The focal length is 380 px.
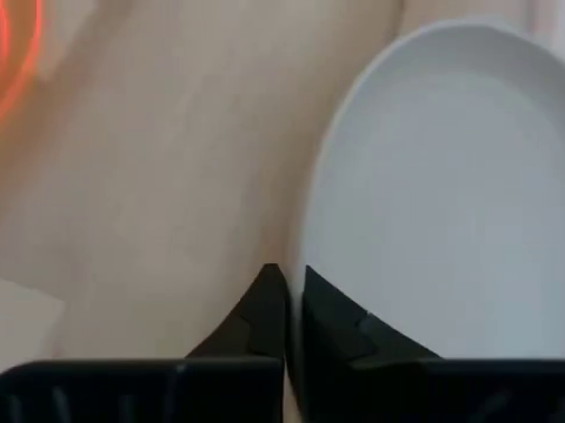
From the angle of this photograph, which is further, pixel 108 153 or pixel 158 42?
pixel 158 42

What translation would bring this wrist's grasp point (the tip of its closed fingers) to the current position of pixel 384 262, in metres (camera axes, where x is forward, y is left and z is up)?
(0.038, -0.035, 0.000)

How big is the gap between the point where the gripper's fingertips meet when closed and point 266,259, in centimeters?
5.4

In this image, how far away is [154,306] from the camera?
5.74 inches

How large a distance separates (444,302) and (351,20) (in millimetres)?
155

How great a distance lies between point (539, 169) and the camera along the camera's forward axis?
18.7cm

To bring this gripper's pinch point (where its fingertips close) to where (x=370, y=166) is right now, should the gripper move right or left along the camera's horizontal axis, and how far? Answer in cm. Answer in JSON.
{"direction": "right", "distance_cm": 3.0}

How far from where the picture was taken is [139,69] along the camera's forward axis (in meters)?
0.175

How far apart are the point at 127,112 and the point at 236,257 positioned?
0.082m

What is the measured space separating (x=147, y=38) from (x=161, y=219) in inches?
3.62

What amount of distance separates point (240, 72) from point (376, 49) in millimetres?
78

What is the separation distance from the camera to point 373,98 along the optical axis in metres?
0.147

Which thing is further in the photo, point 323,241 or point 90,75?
point 90,75

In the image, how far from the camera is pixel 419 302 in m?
0.155

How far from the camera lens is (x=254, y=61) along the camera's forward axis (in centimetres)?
19.1

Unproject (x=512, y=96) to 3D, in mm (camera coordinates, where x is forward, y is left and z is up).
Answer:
(182, -105, 53)

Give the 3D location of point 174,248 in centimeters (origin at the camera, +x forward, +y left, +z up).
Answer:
(15.4, 4.4, -1.5)

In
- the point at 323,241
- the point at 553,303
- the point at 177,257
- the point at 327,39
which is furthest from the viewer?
the point at 327,39

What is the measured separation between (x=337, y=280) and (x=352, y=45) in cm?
13.7

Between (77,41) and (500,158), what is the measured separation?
0.202 metres

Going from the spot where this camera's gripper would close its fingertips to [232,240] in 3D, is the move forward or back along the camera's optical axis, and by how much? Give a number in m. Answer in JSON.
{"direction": "forward", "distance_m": 0.052}

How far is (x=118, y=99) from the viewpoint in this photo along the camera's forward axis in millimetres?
168

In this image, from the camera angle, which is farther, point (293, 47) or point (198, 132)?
point (293, 47)

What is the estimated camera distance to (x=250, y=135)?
17.8 centimetres

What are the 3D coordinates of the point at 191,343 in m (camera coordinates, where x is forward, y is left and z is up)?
(0.145, 0.035, -0.051)

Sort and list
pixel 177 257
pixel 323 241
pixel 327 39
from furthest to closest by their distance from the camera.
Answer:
pixel 327 39, pixel 177 257, pixel 323 241

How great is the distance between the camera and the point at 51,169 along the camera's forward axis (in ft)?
0.496
